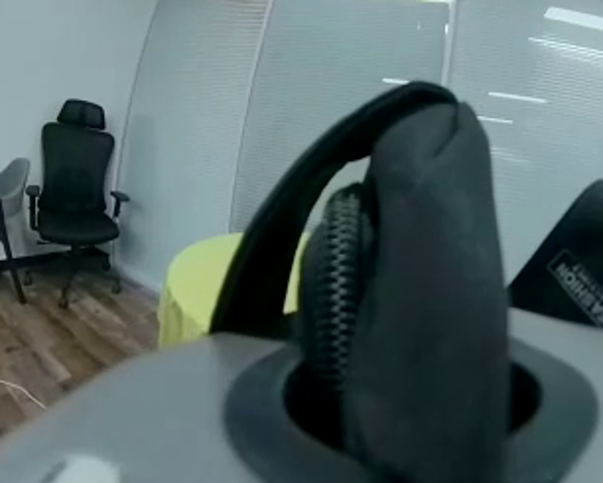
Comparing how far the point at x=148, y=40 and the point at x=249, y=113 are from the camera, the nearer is the point at x=249, y=113.
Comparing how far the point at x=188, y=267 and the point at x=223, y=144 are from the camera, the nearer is the point at x=188, y=267.
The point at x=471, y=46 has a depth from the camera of 1081 mm.
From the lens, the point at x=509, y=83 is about 1055 mm away.
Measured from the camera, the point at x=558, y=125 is 1004 mm away.
